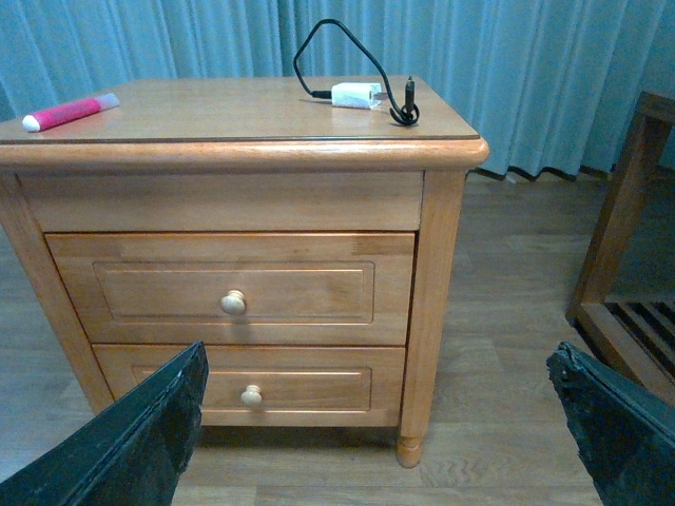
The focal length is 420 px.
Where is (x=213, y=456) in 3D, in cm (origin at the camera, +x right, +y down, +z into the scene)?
(-19.2, 30.7, 64.3)

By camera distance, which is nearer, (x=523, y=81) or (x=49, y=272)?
(x=49, y=272)

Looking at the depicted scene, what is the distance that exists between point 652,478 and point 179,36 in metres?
1.49

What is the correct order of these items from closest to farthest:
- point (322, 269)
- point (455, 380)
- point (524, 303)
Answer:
point (322, 269) → point (455, 380) → point (524, 303)

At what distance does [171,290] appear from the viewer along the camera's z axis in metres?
0.45

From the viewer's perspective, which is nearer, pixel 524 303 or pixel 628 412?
pixel 628 412

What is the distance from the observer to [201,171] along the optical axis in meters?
0.37

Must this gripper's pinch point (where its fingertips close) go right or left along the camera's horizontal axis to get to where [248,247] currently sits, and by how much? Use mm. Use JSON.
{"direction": "left", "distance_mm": 97}

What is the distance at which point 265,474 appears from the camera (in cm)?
61.8

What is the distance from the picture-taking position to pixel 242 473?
2.033ft

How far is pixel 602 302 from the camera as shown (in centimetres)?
84.9

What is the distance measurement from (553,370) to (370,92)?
15.88 inches

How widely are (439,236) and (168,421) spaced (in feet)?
1.16

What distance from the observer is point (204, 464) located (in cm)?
63.3

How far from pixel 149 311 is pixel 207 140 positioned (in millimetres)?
212

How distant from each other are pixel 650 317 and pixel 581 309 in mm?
120

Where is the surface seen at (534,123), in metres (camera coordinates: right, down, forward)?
(0.687, -0.472, 1.464)

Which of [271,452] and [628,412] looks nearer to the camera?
[628,412]

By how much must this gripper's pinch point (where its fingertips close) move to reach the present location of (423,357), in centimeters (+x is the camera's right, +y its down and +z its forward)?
(9.2, 9.4, 39.1)

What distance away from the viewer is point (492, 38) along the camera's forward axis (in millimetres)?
1317

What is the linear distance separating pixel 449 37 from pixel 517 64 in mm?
242

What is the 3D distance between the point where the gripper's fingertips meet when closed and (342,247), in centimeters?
31.4

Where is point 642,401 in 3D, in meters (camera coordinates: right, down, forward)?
(0.056, 0.027, 0.077)

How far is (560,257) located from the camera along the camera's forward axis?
112.2 cm

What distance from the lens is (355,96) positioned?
45.3 centimetres

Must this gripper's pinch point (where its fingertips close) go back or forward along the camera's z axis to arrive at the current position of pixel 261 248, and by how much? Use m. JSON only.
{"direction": "forward", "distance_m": 0.315}

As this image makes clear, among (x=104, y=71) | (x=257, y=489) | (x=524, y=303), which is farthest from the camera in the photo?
(x=104, y=71)
